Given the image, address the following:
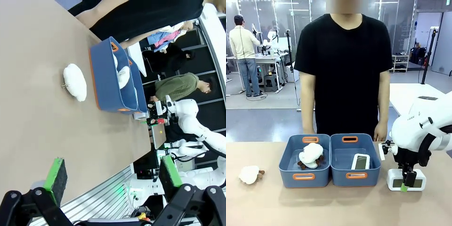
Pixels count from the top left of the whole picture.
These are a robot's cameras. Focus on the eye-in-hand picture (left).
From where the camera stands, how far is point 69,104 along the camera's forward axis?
1.588 feet

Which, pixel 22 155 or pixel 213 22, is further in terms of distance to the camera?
pixel 213 22

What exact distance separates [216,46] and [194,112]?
13.628 feet

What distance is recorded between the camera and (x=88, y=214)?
65.0 centimetres

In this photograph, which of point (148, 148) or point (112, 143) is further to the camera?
point (148, 148)

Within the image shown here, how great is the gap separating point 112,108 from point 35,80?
0.963 feet

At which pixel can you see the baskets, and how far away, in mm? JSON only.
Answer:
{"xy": [104, 79], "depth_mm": 590}

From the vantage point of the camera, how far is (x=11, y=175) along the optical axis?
25.8cm

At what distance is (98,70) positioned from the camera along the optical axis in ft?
1.98

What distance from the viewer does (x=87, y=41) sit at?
657mm

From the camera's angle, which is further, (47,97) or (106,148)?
(106,148)

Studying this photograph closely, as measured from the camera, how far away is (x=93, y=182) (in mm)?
514

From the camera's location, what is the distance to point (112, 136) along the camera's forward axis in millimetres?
719

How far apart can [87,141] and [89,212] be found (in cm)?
36.7

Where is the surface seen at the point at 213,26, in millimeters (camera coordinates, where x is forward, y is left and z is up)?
(3791, -2810, 2434)

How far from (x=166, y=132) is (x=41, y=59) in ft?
9.27

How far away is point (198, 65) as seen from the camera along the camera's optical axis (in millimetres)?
4292

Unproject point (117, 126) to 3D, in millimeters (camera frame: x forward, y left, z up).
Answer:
(782, -21, -64)
